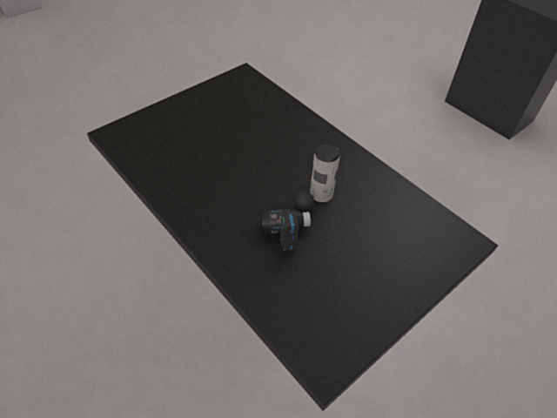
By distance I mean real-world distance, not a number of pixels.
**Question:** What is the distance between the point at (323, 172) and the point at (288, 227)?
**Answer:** 15.1 centimetres

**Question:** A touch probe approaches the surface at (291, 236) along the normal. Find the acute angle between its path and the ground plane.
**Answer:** 0°

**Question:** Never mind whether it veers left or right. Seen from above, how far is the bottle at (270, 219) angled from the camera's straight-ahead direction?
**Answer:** 82°

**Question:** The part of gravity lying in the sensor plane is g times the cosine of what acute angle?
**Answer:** 50°

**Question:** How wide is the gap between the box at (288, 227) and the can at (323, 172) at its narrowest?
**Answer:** 11.5 centimetres

